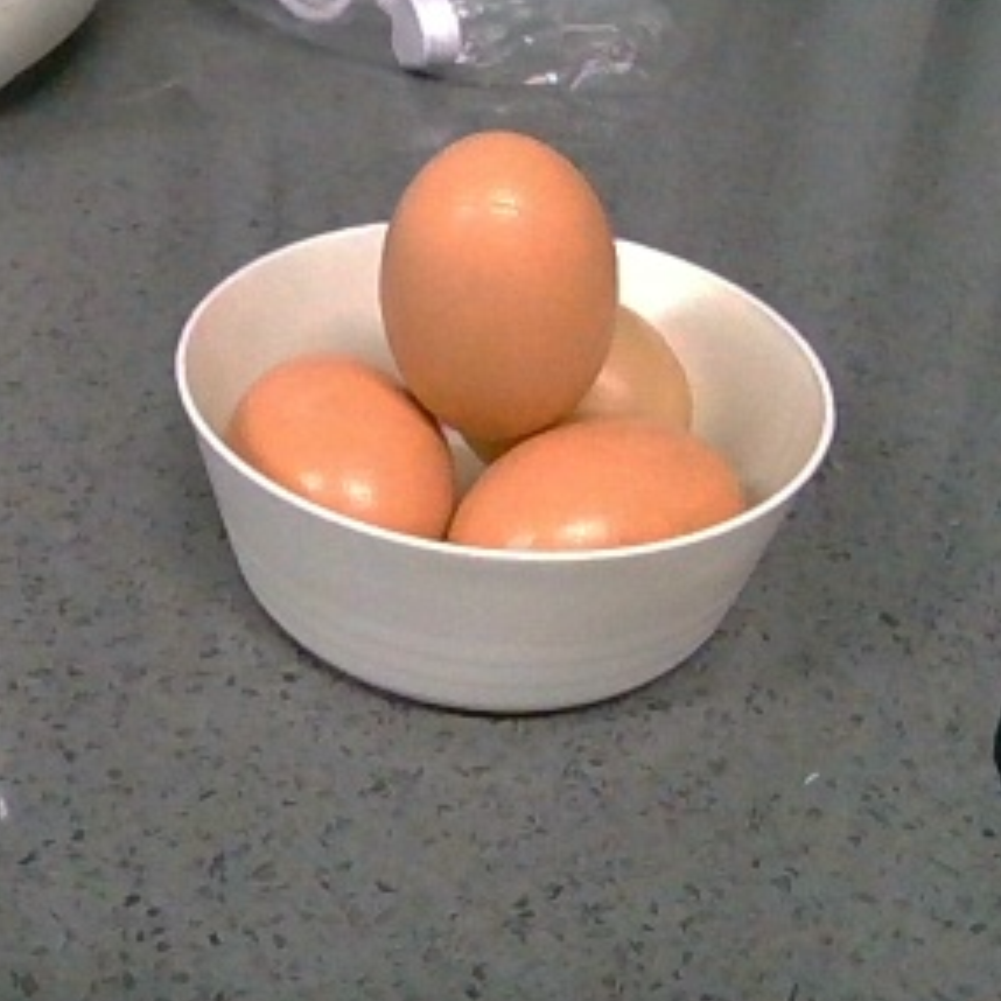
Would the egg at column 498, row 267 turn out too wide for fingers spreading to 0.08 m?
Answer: No
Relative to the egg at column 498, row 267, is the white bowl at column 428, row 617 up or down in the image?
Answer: Down
